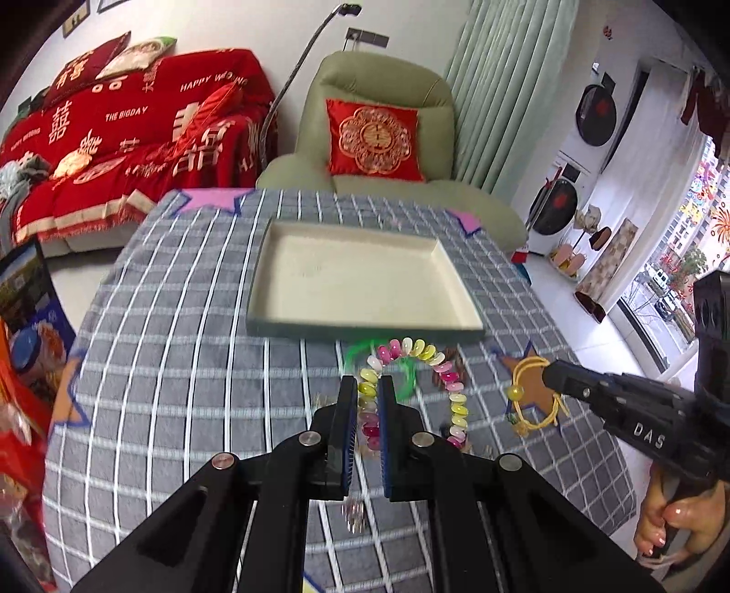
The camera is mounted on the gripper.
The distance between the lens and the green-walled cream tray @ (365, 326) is twelve inches.
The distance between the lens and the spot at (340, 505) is eight inches.
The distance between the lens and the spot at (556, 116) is thirty-three inches.
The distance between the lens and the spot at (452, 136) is forty-eight inches.
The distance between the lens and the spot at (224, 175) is thirty inches.
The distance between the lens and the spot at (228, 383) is ten inches.
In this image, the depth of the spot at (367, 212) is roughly twenty-two inches.
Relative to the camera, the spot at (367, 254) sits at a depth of seventeen inches.
